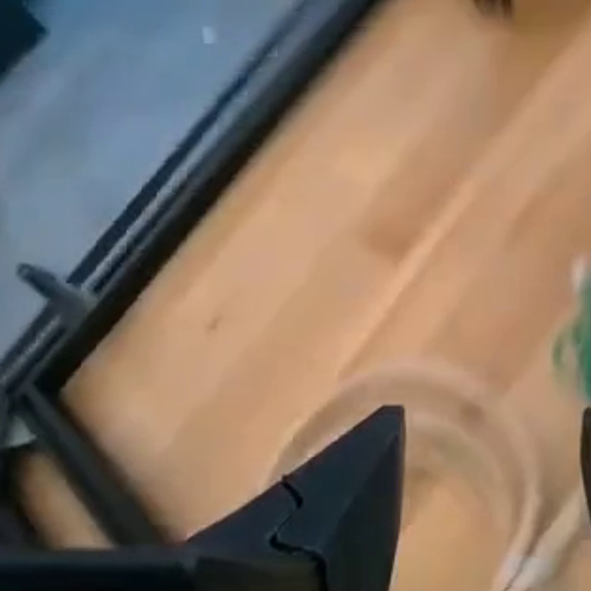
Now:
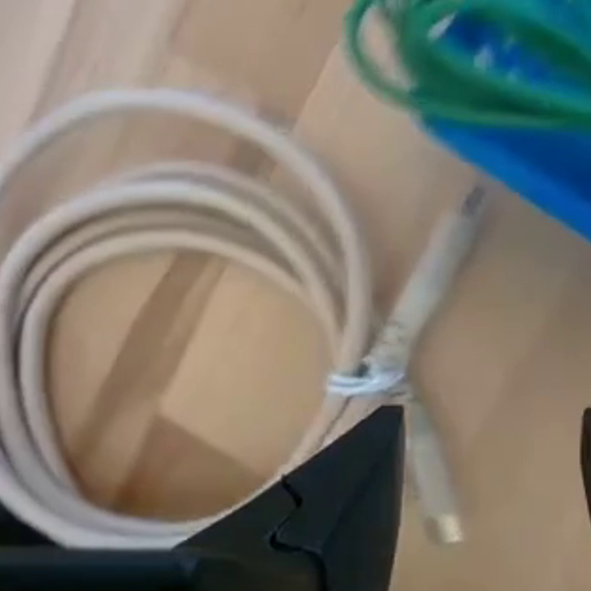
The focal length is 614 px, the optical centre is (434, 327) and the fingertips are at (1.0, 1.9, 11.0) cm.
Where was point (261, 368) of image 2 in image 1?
[451, 552]
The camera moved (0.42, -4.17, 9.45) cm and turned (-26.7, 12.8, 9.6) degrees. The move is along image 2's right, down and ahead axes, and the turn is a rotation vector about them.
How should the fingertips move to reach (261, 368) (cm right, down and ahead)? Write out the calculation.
Same point in image 1: (451, 552)
Lens distortion: small
Corrected for the turn = (451, 552) rotated by (26.7, -12.8, -9.6) degrees = (326, 263)
Disparity in y = 263 - 368 = -105 px
Pixels from centre = 263 - 327 = -64 px
Depth = (focal length * move down - pixels from centre * move ahead) / disparity = (614 * (-4.17) - (-64) * 9.45) / (-105) = (-2560.38 - (-604.8)) / (-105) = -1955.58 / (-105) = 18.6 cm
Right of the camera = (x - centre x) * depth / focal length = (261 - 434) * 18.6 / 614 = -5.2 cm
Down from the camera = (y - centre y) * depth / focal length = (368 - 327) * 18.6 / 614 = 1.2 cm
From the fingertips = (right, down, depth) - fingertips = (-5.2, 1.2, 18.6) - (1.0, 1.9, 11.0) = (-6.2, -0.7, 7.6) cm
Between the fingers? no
